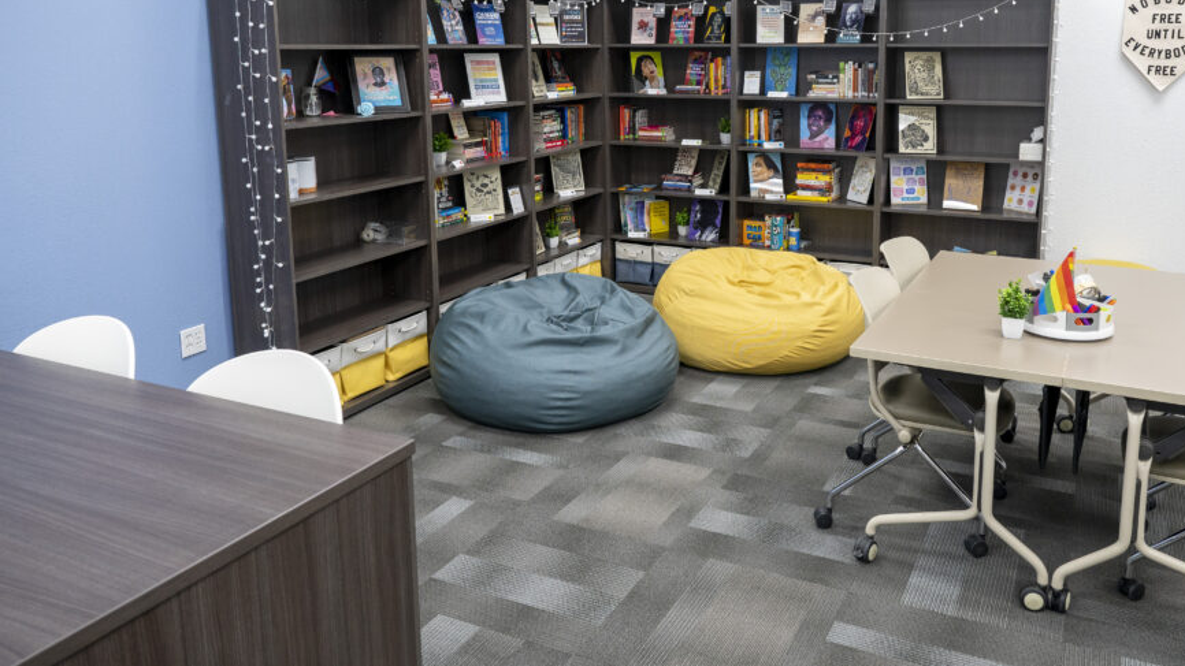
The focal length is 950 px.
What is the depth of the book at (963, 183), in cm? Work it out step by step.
Endpoints: (964, 162), (964, 210)
Real size ≈ 28.6 cm
Size in the image = 210 - 162 = 48 px
Depth = focal length * real size / size in the image = 950 * 28.6 / 48 = 566.0 cm
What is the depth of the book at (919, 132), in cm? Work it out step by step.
Endpoints: (917, 105), (917, 153)
Real size ≈ 28.5 cm
Size in the image = 153 - 105 = 48 px
Depth = focal length * real size / size in the image = 950 * 28.5 / 48 = 564.1 cm
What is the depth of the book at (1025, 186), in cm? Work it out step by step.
Endpoints: (1027, 163), (1019, 214)
Real size ≈ 29.6 cm
Size in the image = sqrt((1027 - 1019)^2 + (214 - 163)^2) = 52 px
Depth = focal length * real size / size in the image = 950 * 29.6 / 52 = 540.8 cm
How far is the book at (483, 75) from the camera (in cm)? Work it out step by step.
Endpoints: (481, 52), (489, 103)
Real size ≈ 28.2 cm
Size in the image = sqrt((489 - 481)^2 + (103 - 52)^2) = 52 px
Depth = focal length * real size / size in the image = 950 * 28.2 / 52 = 515.2 cm
